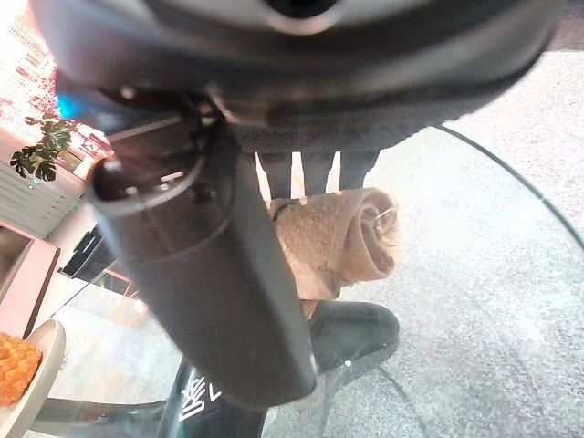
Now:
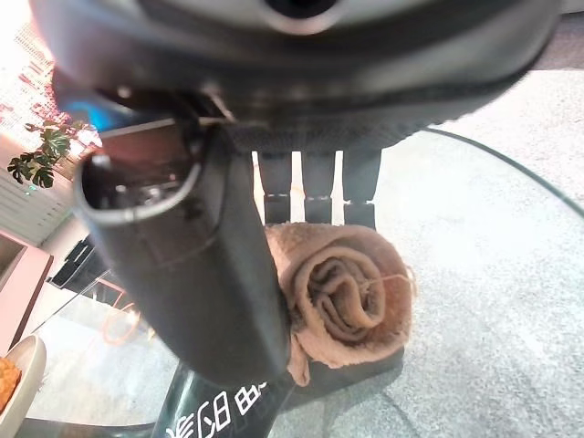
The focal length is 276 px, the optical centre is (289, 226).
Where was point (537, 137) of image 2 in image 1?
[531, 120]
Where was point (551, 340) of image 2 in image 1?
[538, 316]
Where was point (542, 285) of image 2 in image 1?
[531, 264]
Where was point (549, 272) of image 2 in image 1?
[539, 252]
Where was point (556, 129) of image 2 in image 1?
[550, 111]
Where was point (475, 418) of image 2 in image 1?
[465, 389]
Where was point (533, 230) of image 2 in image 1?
[524, 212]
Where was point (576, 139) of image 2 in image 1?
[569, 121]
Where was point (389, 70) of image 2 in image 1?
on the gripper
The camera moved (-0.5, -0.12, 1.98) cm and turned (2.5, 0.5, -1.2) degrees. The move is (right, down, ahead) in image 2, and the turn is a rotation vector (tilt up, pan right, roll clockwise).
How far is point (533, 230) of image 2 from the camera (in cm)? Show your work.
In image 1: (524, 212)
Lens distortion: small
Corrected for the turn = (524, 212) rotated by (-2.5, -0.5, 1.2) degrees = (520, 229)
Disparity in x = 520 − 533 = -13 px
Pixels from centre = 520 − 289 = 231 px
Depth = (focal length × move right − pixels from centre × move ahead) ÷ disparity = (276 × (-0.5) − 231 × 1.98) ÷ (-13) = (-138 − 457.38) ÷ (-13) = -595.38 ÷ (-13) = 45.8 cm
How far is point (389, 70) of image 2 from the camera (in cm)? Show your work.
In image 1: it moves with the camera, so can't triangulate
Estimated depth ≈ 5.1 cm
